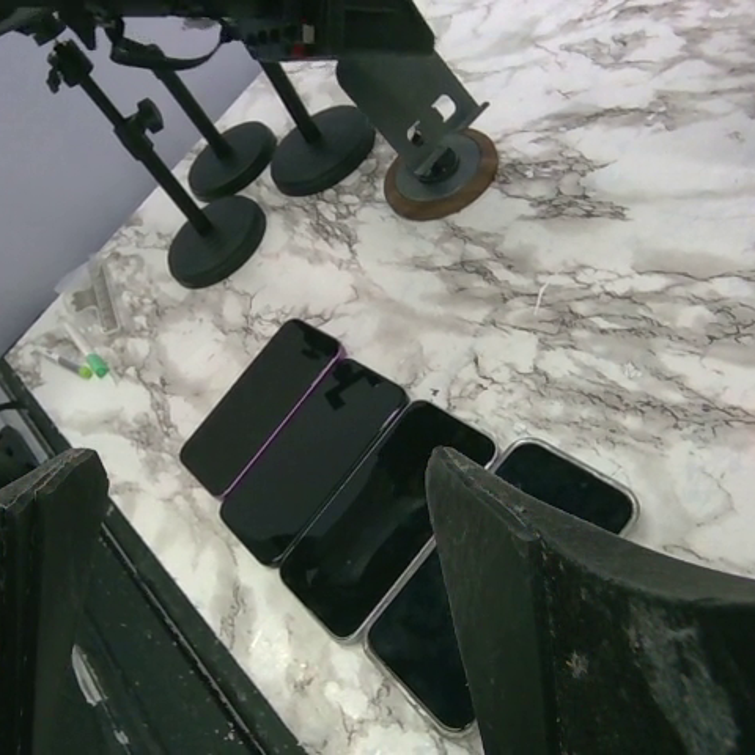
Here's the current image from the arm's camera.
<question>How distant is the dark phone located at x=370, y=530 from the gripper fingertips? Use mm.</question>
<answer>About 236 millimeters</answer>
